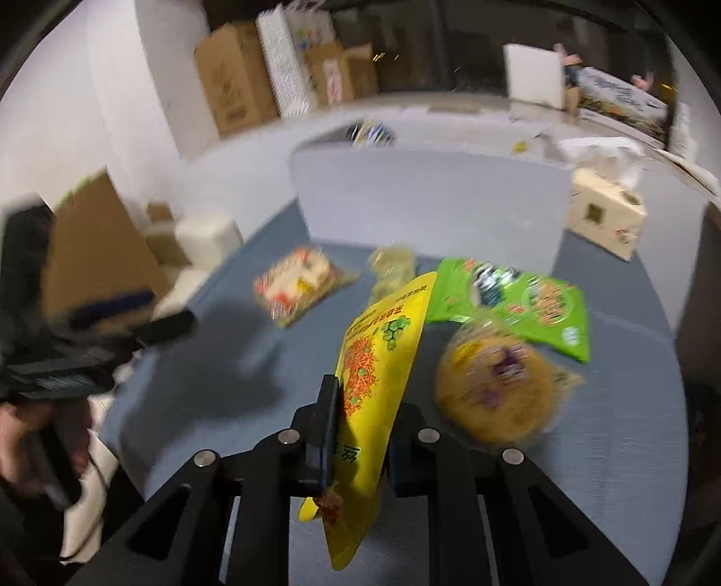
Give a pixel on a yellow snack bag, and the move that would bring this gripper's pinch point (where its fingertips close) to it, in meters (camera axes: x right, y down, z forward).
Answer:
[383,356], offset (0.008, -0.022, -0.038)

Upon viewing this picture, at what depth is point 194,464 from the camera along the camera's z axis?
60 millimetres

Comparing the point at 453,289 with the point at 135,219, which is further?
the point at 135,219

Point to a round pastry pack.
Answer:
[500,388]

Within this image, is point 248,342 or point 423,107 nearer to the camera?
point 248,342

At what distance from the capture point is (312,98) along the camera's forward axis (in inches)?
26.11

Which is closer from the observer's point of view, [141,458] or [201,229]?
[141,458]

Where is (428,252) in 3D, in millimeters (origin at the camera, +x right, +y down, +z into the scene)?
(75, -60, 273)

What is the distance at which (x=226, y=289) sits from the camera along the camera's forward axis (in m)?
0.306

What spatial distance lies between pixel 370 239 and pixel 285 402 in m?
0.192

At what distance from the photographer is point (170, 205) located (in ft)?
2.897

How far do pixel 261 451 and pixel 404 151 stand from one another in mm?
229

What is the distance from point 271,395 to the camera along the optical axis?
0.201 meters

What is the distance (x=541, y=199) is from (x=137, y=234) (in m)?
0.944

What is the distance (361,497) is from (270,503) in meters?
0.037

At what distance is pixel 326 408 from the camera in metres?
0.089

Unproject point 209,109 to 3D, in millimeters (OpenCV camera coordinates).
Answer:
(-509, -705, 675)

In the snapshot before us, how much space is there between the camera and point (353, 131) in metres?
0.361

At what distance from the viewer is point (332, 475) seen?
74 mm
